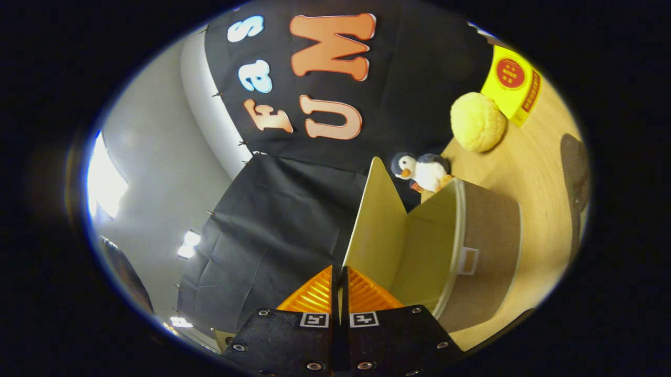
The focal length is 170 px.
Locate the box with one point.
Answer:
(471, 251)

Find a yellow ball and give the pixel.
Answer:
(477, 121)

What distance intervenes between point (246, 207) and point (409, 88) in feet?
3.701

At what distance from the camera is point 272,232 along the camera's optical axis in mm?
908

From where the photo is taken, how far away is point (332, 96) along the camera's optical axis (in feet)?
1.921

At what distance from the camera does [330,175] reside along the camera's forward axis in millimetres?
1085

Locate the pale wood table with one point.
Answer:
(529,173)

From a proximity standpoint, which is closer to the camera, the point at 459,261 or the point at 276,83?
the point at 459,261

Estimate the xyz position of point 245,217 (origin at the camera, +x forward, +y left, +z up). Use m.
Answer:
(0.952, 0.592, -0.160)

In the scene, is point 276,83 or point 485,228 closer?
point 485,228

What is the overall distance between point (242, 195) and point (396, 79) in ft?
3.737

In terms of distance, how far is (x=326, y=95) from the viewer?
1.926 ft

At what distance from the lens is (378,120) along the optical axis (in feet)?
2.138

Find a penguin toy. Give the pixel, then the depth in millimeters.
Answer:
[422, 170], 498 millimeters

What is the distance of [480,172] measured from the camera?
1.059 feet

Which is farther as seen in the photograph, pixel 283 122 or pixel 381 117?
pixel 283 122

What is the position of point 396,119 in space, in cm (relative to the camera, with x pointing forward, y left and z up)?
(61.6, -23.0, 35.9)

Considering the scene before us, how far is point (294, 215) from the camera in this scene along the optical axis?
0.969 metres

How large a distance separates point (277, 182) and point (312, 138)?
42.2 cm

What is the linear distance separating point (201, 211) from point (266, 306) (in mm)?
1833

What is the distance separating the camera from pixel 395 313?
6.2cm
